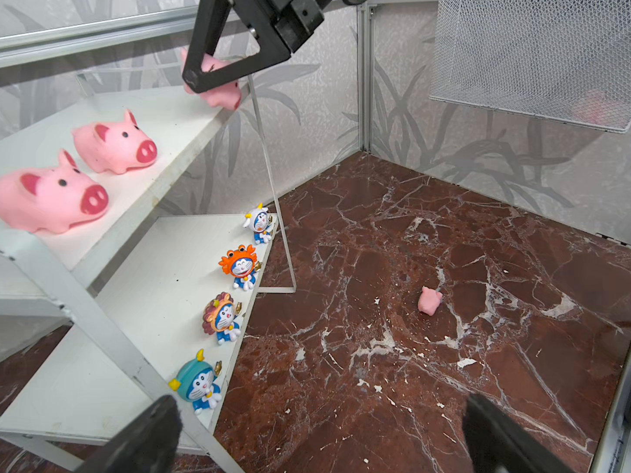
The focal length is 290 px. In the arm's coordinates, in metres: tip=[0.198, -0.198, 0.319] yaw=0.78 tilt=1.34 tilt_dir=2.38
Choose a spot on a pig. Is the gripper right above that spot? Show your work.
Pig: pixel (49, 199)
Where the gripper would land: below the picture
Gap right in the picture ≈ -0.121 m
Gap up in the picture ≈ 0.078 m
Picture right, in the arm's axes = (cos(yaw), sin(yaw)) = (cos(0.78), sin(0.78)) = (0.711, 0.703)
Picture up, in the arm's axes = (-sin(yaw), cos(yaw)) = (-0.703, 0.711)
Move = gap right · picture right + gap up · picture up = -0.121 · (0.711, 0.703) + 0.078 · (-0.703, 0.711) = (-0.141, -0.030) m
Goal = tip + move = (0.198, -0.198) + (-0.141, -0.030) = (0.057, -0.228) m
Length of the move = √((-0.141)² + (-0.030)²) = 0.144 m
Lined up (within 0.02 m)? 0.144 ≥ 0.02, so no
